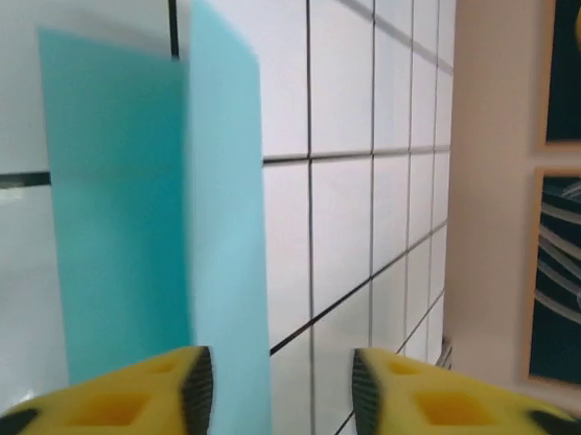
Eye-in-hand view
Prompt: Which is closer to where the photo was taken from, the white worktop near (362, 224) or the tan wall near (487, 171)?
Response: The white worktop.

Prompt: What's the depth to pixel (20, 328)?
Response: About 110 millimetres.

Prompt: The white worktop near (362, 224) and the tan wall near (487, 171): distance?
Response: About 374 millimetres.

Prompt: How far is pixel (551, 5) to pixel (580, 153)?
Response: About 196 millimetres.

